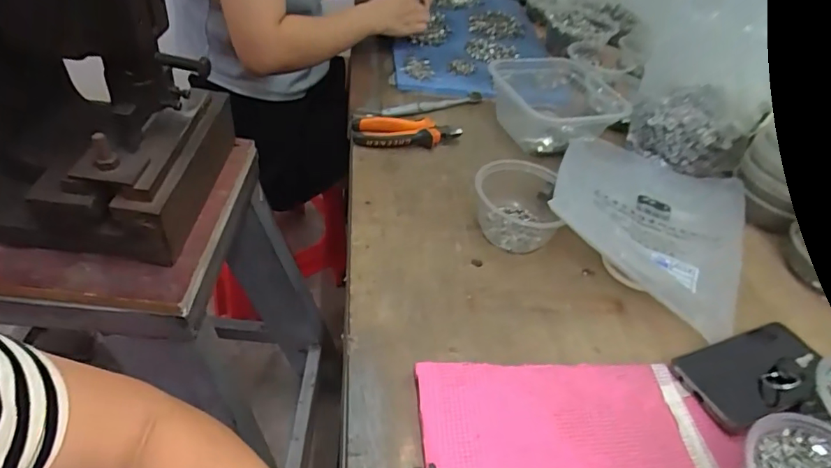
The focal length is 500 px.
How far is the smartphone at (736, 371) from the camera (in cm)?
46.1
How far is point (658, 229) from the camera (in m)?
0.547
